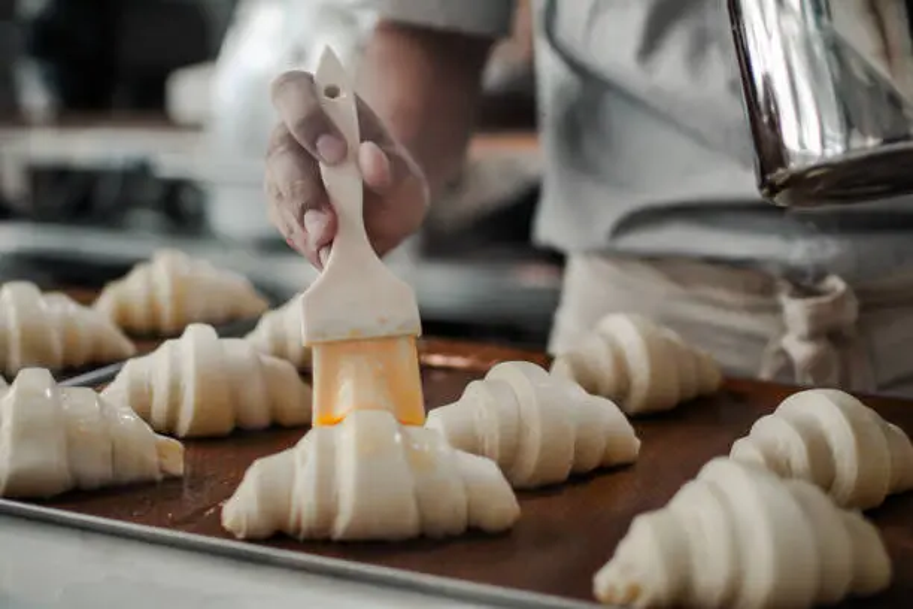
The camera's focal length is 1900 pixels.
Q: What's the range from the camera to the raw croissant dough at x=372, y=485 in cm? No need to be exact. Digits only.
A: 84
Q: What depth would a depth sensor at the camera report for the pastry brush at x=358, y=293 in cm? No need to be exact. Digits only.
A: 94
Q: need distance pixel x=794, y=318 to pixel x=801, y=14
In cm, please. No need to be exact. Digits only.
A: 38
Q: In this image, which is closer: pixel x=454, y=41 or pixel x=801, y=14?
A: pixel x=801, y=14
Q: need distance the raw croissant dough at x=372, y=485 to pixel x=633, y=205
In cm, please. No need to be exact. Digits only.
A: 41
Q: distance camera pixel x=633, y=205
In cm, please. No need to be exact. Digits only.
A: 119
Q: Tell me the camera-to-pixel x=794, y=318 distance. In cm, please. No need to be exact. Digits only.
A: 113
